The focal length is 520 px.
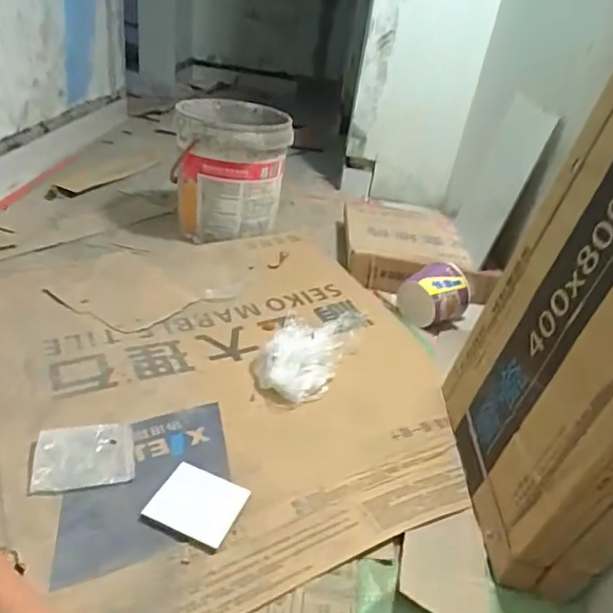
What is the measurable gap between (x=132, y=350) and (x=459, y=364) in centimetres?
62.3

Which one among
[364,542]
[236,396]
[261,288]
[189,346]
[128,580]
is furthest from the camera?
[261,288]

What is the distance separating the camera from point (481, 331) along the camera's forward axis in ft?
3.097

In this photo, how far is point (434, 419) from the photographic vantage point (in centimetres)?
94.8

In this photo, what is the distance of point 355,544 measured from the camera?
0.695m

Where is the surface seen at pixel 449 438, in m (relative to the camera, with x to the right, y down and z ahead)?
(0.253, 0.234, 0.924)

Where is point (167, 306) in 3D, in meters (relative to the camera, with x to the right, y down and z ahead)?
(-0.301, 0.001, 1.134)

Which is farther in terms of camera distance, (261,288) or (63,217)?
(63,217)

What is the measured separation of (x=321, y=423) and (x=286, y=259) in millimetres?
582

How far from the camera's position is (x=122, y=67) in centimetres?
221.3

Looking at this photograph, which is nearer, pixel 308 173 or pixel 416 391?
pixel 416 391

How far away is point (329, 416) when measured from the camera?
0.902 metres

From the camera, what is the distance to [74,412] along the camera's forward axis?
0.851m

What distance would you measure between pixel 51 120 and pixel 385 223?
1264 mm

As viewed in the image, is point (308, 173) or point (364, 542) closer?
point (364, 542)

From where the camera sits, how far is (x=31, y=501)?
0.695 metres

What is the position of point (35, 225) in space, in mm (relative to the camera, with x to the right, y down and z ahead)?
(-724, -215, 1397)

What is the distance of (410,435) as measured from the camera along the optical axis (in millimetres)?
901

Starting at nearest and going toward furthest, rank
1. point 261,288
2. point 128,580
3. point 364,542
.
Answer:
point 128,580 < point 364,542 < point 261,288

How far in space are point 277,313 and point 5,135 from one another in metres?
1.033

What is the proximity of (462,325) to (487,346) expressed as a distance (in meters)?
0.395

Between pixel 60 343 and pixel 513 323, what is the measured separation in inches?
32.03

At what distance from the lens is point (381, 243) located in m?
1.557
